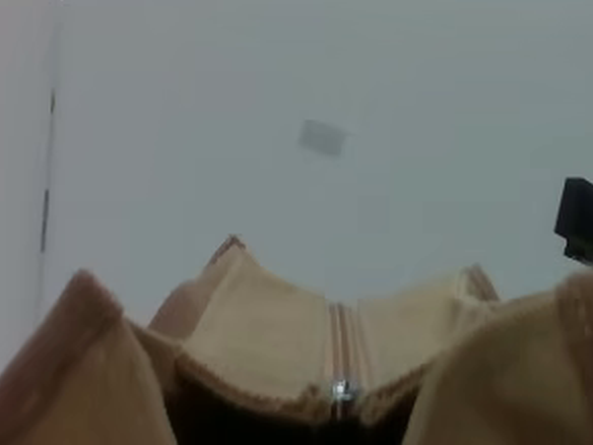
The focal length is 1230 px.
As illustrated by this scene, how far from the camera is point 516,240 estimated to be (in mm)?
801

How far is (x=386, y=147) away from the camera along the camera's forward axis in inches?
31.96

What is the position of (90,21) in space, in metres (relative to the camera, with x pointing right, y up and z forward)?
(-0.140, 0.137, 0.838)

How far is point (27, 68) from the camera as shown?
0.800 m

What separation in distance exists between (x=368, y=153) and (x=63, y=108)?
21.0cm

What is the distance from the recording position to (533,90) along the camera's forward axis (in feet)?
2.615

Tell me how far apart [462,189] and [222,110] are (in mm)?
168

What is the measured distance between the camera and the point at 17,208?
0.803 meters

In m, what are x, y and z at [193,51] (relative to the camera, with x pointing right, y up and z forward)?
(-0.069, 0.115, 0.829)

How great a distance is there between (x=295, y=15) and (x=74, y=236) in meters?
0.212

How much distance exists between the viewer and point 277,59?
2.694ft

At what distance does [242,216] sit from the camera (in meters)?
0.827

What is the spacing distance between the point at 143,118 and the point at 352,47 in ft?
0.490

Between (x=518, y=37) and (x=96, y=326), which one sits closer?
(x=96, y=326)

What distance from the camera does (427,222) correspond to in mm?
809

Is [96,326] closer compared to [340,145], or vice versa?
[96,326]

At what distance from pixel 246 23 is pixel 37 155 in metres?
0.165

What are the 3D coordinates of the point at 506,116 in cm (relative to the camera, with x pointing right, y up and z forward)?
(13.7, 6.9, 80.0)

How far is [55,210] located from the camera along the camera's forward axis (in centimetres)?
84.4

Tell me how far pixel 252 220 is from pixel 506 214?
168 millimetres

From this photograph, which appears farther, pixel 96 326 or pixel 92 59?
pixel 92 59
